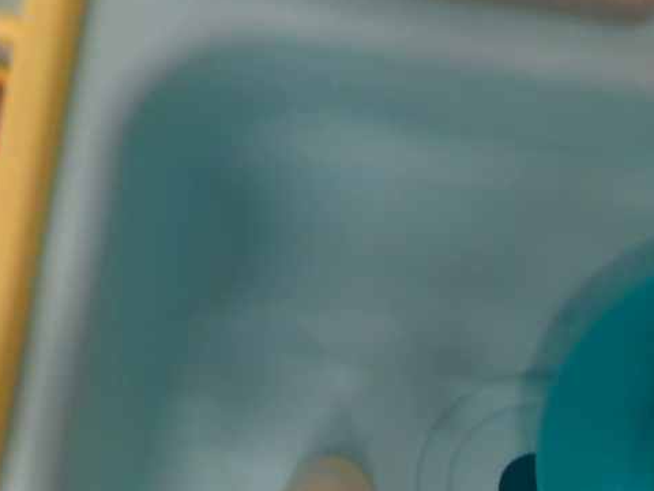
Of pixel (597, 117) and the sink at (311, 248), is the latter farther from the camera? Yep.
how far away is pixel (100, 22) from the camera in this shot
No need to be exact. The distance from the camera to pixel (100, 22) is 14 centimetres.
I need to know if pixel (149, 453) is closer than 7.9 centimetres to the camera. Nope.
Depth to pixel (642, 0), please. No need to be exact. Measured from the camera, pixel (642, 0) is 13 centimetres away.
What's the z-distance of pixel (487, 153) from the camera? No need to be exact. The z-distance from the camera to pixel (487, 153) is 20 centimetres.
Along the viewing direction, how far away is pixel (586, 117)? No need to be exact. From the viewpoint of this photo, pixel (586, 117) is 17 centimetres away.
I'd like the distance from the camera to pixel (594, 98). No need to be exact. Looking through the camera, pixel (594, 98) is about 15 centimetres away.
